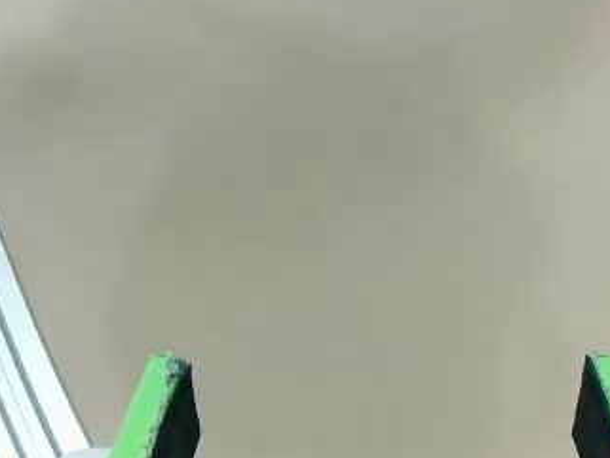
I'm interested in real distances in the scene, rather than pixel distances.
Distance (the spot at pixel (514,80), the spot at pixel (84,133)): 276 millimetres.
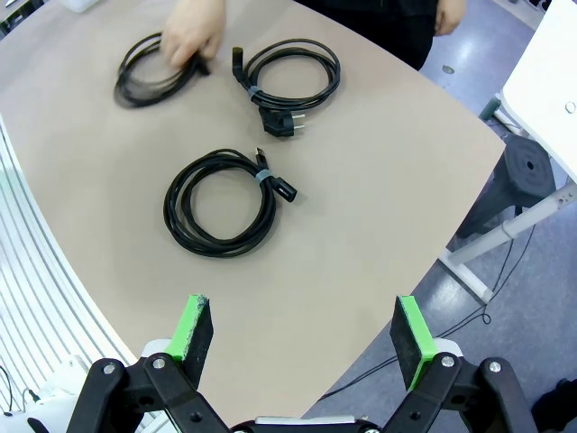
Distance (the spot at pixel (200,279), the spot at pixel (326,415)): 1012 millimetres.
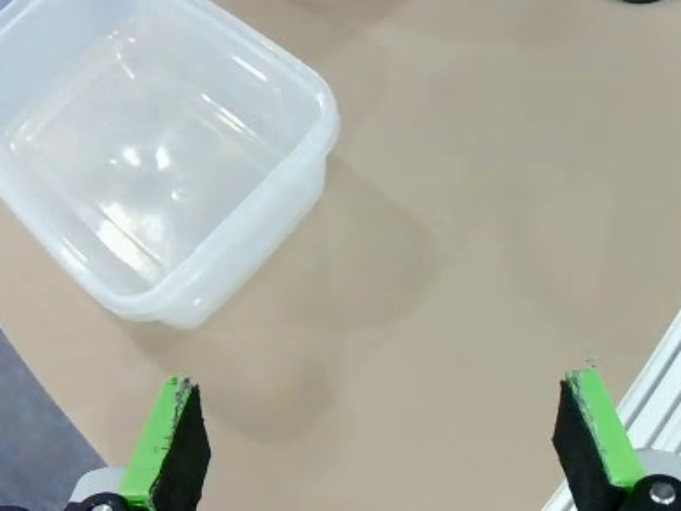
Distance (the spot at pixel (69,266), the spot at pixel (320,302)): 191 millimetres.
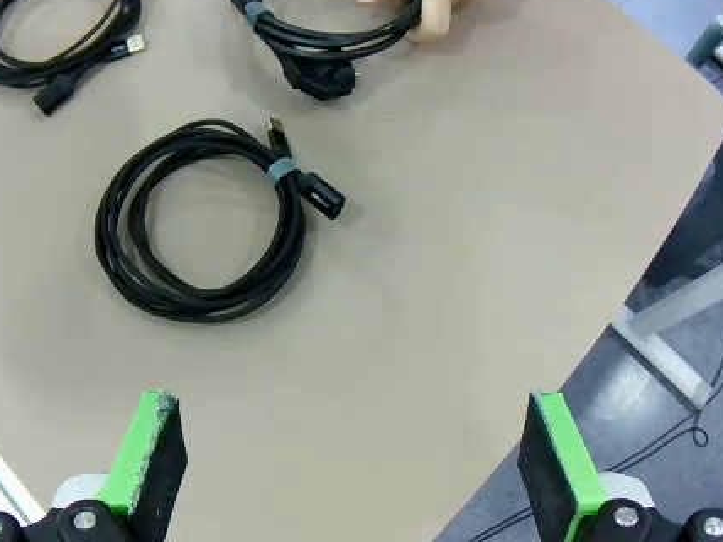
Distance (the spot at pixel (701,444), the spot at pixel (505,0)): 1182 millimetres.
